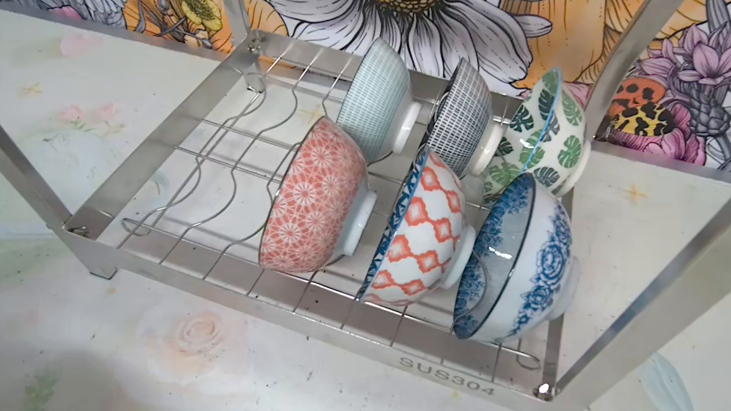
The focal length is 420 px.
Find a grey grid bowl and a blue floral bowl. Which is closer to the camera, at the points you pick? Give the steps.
Grey grid bowl: at (461, 112), depth: about 33.0 cm
Blue floral bowl: at (529, 261), depth: about 24.1 cm
Depths: 24.1 < 33.0
Answer: blue floral bowl
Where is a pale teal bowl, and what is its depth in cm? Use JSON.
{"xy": [377, 96], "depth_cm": 34.4}
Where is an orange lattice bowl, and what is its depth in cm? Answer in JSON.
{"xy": [422, 234], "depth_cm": 25.7}
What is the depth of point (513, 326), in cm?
25.8
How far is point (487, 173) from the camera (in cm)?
41.6
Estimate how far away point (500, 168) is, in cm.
41.7
